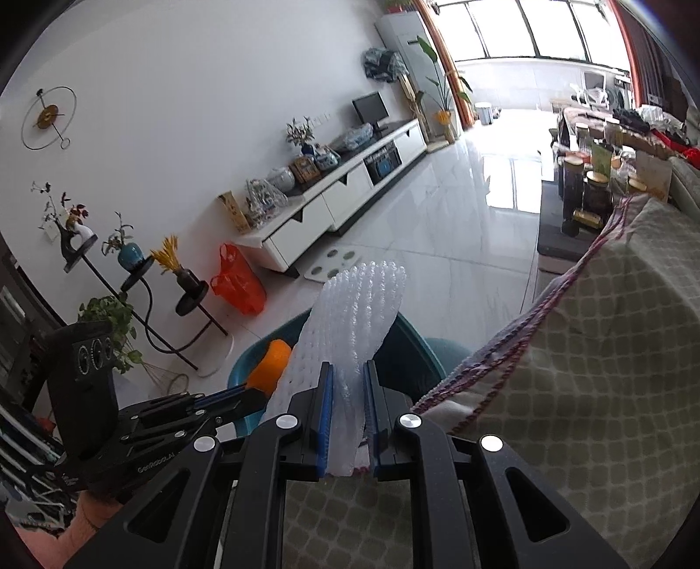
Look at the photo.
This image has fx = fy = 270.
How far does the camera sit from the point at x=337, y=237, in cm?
approx. 175.7 cm

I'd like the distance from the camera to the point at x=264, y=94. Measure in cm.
approx. 138.4 cm

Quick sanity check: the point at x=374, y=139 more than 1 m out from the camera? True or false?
true

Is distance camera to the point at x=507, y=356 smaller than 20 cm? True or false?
true

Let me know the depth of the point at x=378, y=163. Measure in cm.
approx. 181.3 cm

